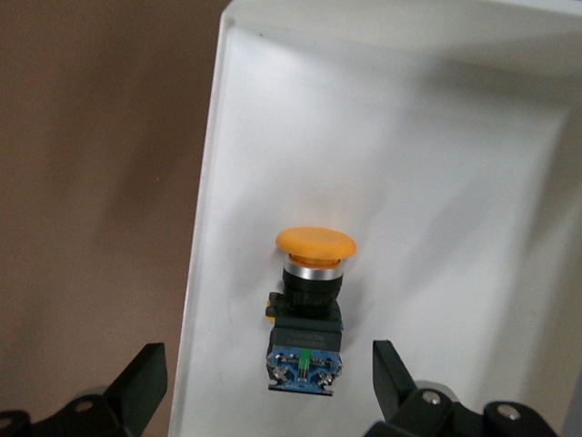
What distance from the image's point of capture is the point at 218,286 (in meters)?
0.192

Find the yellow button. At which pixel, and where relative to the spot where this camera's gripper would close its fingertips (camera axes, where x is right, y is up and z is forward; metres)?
(314, 273), offset (0.021, 0.035, 0.001)

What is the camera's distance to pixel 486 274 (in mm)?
189

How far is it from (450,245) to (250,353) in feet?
0.412

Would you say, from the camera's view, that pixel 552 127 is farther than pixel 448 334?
No

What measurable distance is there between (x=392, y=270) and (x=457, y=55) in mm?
111

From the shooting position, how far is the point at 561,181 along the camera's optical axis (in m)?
0.178

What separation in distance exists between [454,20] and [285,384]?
17.6 centimetres

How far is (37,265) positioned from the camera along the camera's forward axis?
0.421 m

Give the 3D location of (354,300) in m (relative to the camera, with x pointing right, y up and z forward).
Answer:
(0.034, -0.044, 0.194)

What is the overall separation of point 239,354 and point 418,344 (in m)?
0.102

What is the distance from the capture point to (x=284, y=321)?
16.8 centimetres

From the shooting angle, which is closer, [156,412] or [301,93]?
[301,93]

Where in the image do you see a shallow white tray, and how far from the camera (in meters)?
[437,208], 0.184 meters

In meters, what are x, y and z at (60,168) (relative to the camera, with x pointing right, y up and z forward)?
(-0.267, 0.059, 0.400)

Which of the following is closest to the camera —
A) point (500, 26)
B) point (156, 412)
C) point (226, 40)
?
point (500, 26)

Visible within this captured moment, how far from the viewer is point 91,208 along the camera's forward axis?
1.342 ft

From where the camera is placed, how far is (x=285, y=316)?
0.168m

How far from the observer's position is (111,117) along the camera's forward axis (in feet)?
1.275
